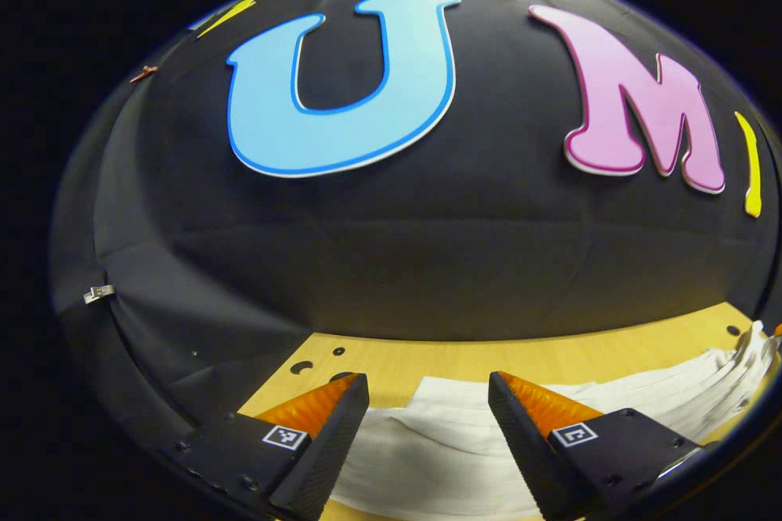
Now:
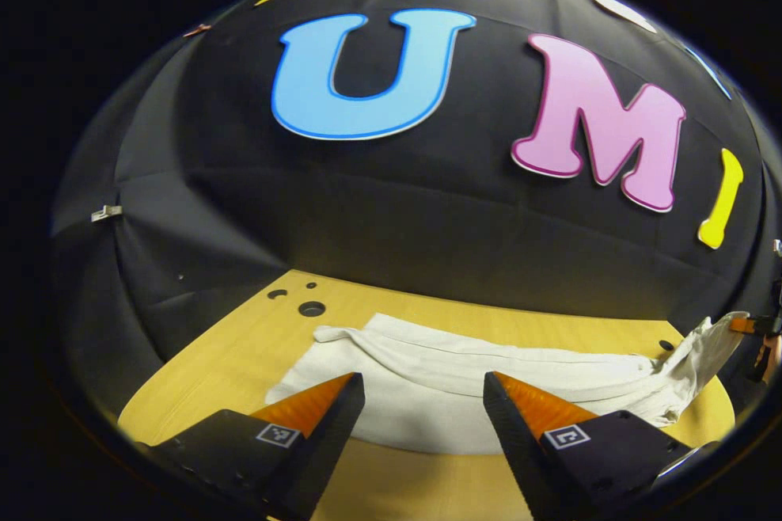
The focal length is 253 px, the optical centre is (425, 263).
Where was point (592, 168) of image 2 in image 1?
[653, 156]
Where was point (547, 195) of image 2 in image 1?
[613, 199]
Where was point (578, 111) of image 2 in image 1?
[620, 88]
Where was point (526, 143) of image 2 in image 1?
[580, 136]
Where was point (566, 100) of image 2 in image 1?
[603, 77]
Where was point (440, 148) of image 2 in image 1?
[470, 159]
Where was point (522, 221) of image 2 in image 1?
[588, 237]
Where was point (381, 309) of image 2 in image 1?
[427, 369]
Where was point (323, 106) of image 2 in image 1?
[294, 130]
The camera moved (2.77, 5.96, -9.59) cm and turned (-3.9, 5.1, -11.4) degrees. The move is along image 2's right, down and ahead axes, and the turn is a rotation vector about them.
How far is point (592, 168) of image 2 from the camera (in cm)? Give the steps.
In image 1: (653, 156)
Lens distortion: too large to triangulate
Estimated depth ≈ 29.9 cm
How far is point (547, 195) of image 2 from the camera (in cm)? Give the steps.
In image 1: (613, 199)
Lens distortion: too large to triangulate
Estimated depth ≈ 34.3 cm
